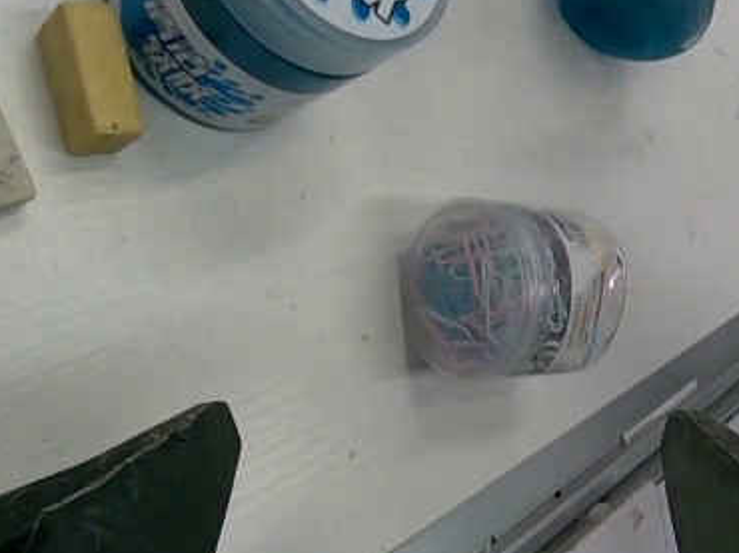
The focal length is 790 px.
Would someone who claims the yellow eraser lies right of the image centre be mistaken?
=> yes
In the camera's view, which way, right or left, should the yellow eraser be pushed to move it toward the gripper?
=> right
